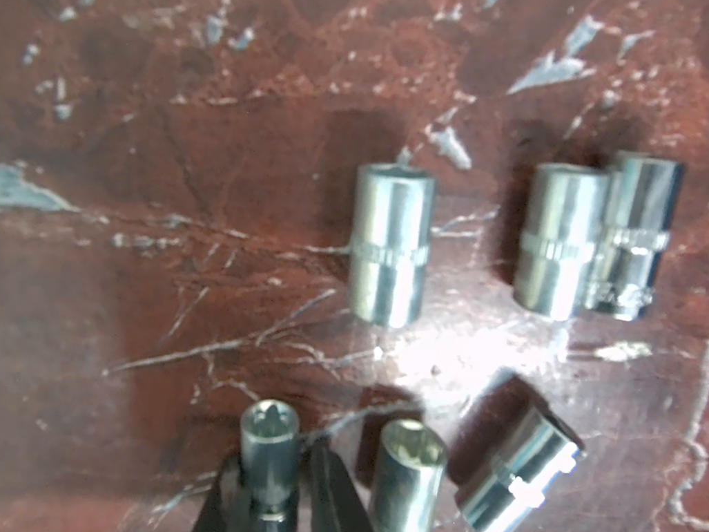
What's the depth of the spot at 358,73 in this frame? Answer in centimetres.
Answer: 7.6 cm
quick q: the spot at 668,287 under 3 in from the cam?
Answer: no
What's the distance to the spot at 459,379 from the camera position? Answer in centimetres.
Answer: 10.1 cm
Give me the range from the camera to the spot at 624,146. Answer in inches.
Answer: 3.5 in
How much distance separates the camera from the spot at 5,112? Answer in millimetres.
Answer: 66 mm
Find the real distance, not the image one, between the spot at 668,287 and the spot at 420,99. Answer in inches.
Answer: 2.4 in
